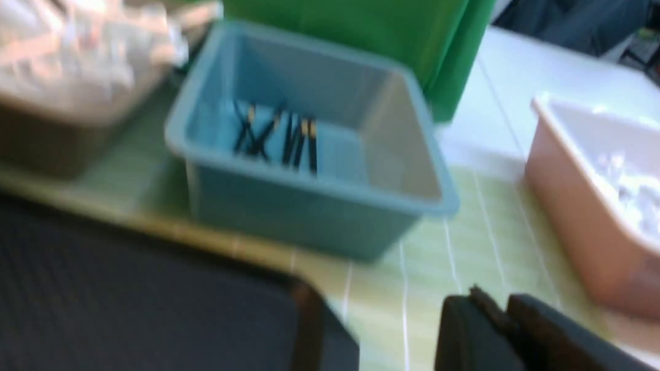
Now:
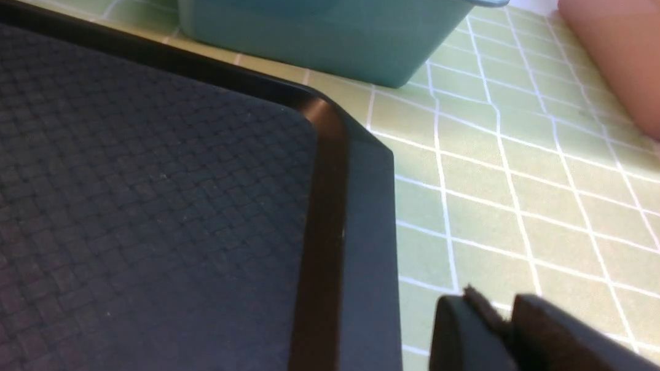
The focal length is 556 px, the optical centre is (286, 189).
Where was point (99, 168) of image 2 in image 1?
[115, 357]
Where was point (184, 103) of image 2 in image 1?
[189, 289]
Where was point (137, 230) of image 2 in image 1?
out of view
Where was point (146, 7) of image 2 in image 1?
[163, 192]
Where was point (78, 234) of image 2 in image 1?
out of view
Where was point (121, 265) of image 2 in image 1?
out of view
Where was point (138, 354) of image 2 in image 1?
out of view
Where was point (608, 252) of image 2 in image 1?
out of view
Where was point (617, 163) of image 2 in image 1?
hidden
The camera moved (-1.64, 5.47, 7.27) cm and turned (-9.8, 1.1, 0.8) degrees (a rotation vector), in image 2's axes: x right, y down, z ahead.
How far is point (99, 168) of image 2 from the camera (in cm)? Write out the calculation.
Same point in image 1: (115, 357)
Lens distortion: small
Without the rotation = (115, 357) rotated by (9.8, -1.1, -0.8) degrees = (111, 260)
Shift in y = 260 - 168 = 92 px
Pixels from centre = 260 - 189 = 71 px
Depth = (focal length * move down - pixels from centre * move ahead) / shift = (556 * 5.47 - 71 * 7.27) / 92 = (3041.32 - 516.17) / 92 = 2525.15 / 92 = 27.4 cm
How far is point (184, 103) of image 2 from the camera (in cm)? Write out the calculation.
Same point in image 1: (189, 289)
Lens distortion: small
Without the rotation = (189, 289) rotated by (9.8, -1.1, -0.8) degrees = (180, 194)
Shift in y = 194 - 103 = 91 px
Pixels from centre = 194 - 189 = 5 px
Depth = (focal length * move down - pixels from centre * move ahead) / shift = (556 * 5.47 - 5 * 7.27) / 91 = (3041.32 - 36.35) / 91 = 3004.97 / 91 = 33.0 cm
